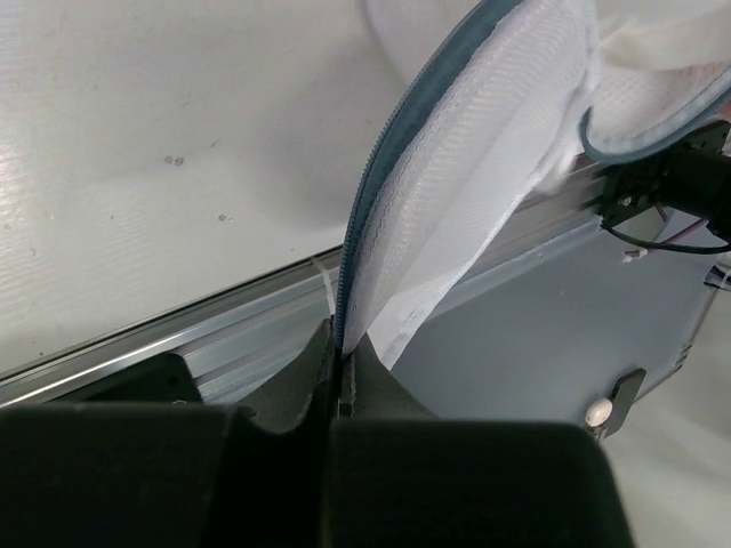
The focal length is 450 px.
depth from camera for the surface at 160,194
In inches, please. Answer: 9.1 inches.
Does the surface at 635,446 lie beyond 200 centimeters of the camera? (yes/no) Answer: no
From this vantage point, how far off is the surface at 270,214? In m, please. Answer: 0.268 meters or so.
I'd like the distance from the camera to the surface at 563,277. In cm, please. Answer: I'd estimate 48.1 centimeters.
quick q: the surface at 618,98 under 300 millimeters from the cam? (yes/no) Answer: yes
